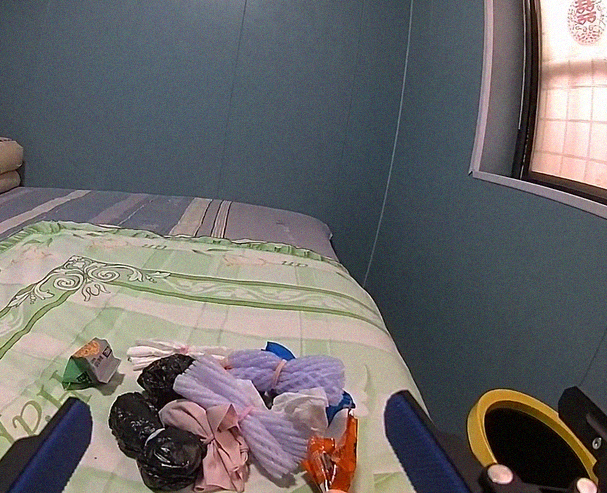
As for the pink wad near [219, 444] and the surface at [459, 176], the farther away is the surface at [459, 176].
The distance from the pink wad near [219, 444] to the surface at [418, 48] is 1.899 meters.
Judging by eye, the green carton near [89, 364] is 0.358 meters from the camera.
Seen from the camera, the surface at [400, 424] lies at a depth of 0.103 meters.
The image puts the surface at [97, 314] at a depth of 0.527 meters.
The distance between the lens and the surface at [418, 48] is 1.595 meters.
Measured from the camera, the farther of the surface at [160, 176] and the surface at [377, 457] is the surface at [160, 176].
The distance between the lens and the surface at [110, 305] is 0.565 meters.
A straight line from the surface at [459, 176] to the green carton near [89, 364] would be 1.203 meters long.
